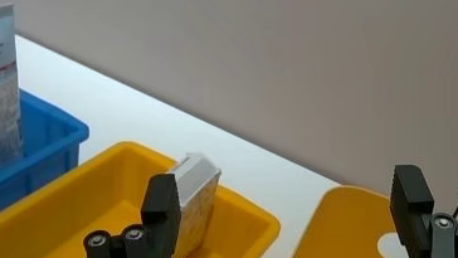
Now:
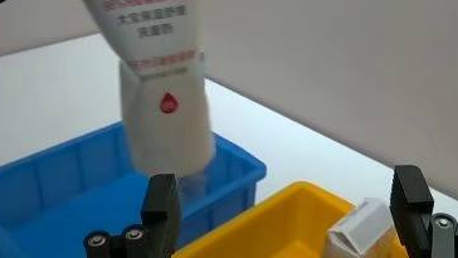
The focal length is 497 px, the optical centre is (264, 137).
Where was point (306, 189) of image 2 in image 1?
[131, 148]
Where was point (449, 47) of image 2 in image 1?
[268, 11]
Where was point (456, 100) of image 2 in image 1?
[274, 61]
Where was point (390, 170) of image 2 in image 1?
[217, 129]
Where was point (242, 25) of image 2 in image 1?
out of view
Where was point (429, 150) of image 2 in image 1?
[252, 109]
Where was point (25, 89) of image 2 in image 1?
out of view
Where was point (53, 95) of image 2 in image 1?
out of view
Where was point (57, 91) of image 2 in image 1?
out of view
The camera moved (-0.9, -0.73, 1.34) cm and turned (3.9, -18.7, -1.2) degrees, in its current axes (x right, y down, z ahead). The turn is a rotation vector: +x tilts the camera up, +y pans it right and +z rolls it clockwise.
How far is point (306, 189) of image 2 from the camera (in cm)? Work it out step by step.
Same point in image 1: (131, 148)
Lens distortion: small
With the camera's turn undone = (131, 148) rotated by (-3.9, 18.7, 1.2) degrees = (296, 180)
Disparity in x = 296 − 306 = -10 px
Pixels from centre = 296 − 264 = 32 px
Depth = (focal length × move right − pixels from centre × move ahead) / disparity = (497 × (-0.9) − 32 × 1.34) / (-10) = (-447.3 − 42.88) / (-10) = -490.18 / (-10) = 49.0 cm
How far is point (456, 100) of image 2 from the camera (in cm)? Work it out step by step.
Same point in image 1: (274, 61)
Lens distortion: small
With the camera's turn undone = (274, 61) rotated by (-3.9, 18.7, 1.2) degrees = (444, 94)
Disparity in x = 444 − 456 = -12 px
Pixels from centre = 444 − 264 = 180 px
Depth = (focal length × move right − pixels from centre × move ahead) / disparity = (497 × (-0.9) − 180 × 1.34) / (-12) = (-447.3 − 241.2) / (-12) = -688.5 / (-12) = 57.4 cm
